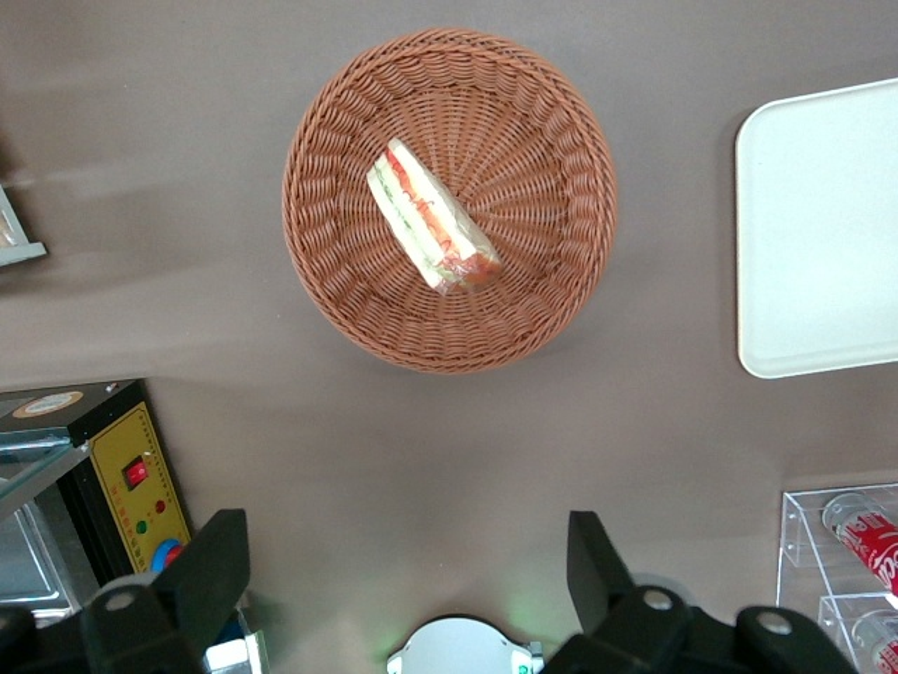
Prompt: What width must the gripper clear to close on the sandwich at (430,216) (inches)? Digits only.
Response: 2.2

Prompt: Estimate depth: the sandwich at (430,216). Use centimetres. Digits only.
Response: 43.3

